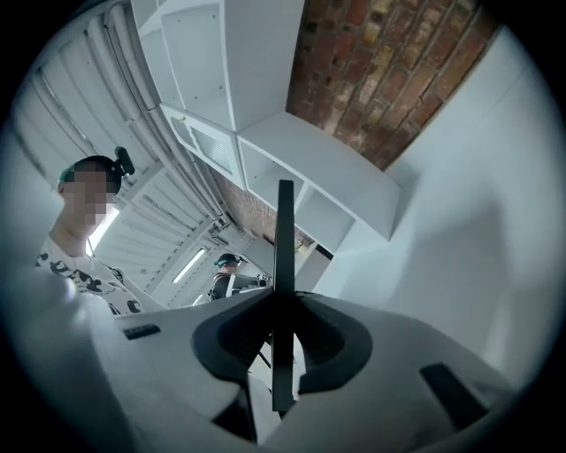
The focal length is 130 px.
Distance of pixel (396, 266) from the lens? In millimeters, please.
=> Approximately 215 mm.
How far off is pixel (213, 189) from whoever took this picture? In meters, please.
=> Close to 2.209 m.
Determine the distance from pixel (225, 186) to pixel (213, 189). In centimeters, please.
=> Looks like 63.2 cm.
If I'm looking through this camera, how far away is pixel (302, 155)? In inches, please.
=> 12.8 in.
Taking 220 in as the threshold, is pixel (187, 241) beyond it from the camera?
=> No.
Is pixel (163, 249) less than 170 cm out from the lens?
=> No.
